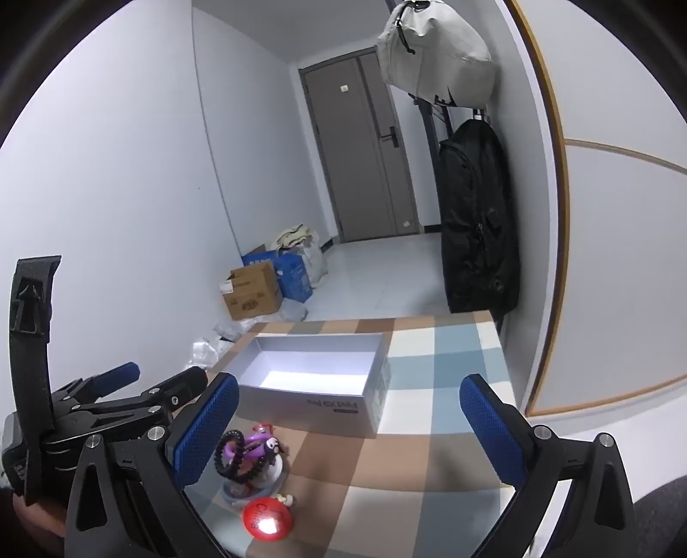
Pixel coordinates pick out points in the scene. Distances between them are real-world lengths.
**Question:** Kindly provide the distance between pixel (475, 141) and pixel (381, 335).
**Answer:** 1.4 feet.

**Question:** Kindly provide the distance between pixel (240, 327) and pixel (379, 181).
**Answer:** 6.2 feet.

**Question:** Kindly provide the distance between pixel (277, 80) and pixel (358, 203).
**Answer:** 4.9 feet.

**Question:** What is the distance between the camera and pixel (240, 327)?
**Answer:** 3.9 feet.

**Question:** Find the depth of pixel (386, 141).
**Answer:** 7.0 feet.

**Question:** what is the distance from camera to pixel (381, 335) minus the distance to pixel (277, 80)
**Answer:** -4.7 feet.

